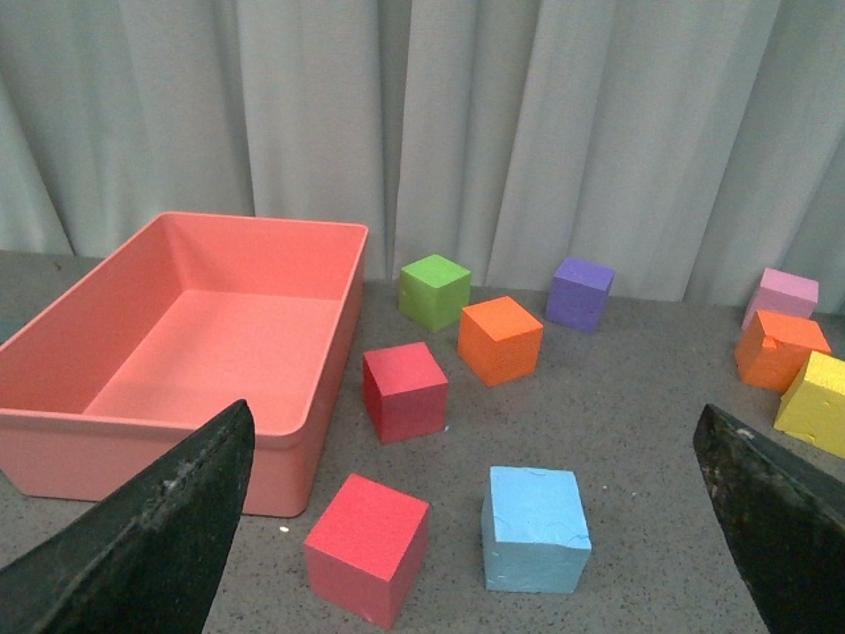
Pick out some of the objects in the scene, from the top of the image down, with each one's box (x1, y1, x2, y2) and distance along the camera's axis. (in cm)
- pink plastic bin: [0, 213, 367, 516]; 61.2 cm
- green cube: [399, 255, 471, 332]; 58.5 cm
- purple cube: [545, 258, 614, 333]; 61.1 cm
- pink cube: [742, 268, 819, 330]; 61.4 cm
- orange cube: [458, 296, 543, 387]; 50.5 cm
- orange cube: [734, 310, 832, 394]; 53.4 cm
- pink cube: [363, 342, 448, 444]; 44.0 cm
- yellow cube: [775, 351, 845, 458]; 48.1 cm
- light blue cube: [482, 466, 592, 593]; 33.2 cm
- pink cube: [305, 474, 429, 629]; 31.5 cm

